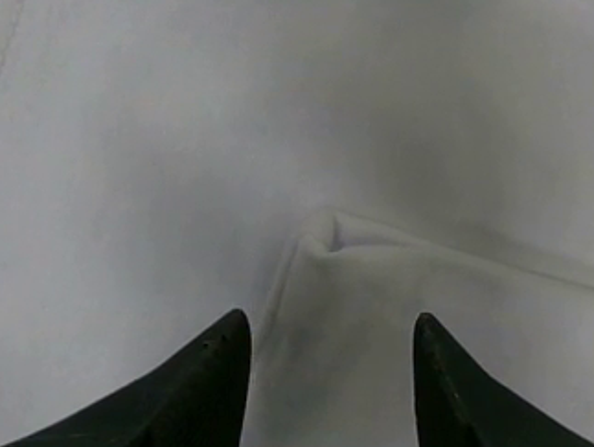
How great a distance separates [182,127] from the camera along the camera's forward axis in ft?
0.501

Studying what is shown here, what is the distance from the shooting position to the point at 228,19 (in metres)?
0.146

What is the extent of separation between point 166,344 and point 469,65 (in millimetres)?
91

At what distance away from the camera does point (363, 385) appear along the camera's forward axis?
0.565ft

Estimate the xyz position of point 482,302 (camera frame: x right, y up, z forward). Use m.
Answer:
(0.043, -0.018, 0.166)

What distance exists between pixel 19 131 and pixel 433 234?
90 mm

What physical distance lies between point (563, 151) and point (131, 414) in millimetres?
110

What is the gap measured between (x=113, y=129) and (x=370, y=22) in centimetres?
5.7

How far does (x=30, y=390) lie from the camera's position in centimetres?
17.0

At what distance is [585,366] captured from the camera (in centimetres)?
17.1

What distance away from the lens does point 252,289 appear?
0.163m

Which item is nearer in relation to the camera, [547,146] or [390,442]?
[547,146]

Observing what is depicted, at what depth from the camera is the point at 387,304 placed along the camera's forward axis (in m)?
0.166

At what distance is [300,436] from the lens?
0.176 m

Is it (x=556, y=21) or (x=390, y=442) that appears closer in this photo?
(x=556, y=21)

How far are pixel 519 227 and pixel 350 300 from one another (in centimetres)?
4.2

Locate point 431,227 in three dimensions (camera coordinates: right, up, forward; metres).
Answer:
(0.030, -0.001, 0.160)

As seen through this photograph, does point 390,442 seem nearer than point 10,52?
No

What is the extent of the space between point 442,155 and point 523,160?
0.018 m

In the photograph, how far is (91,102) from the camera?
5.93 inches

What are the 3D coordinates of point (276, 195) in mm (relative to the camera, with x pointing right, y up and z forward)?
(-4, 6, 157)
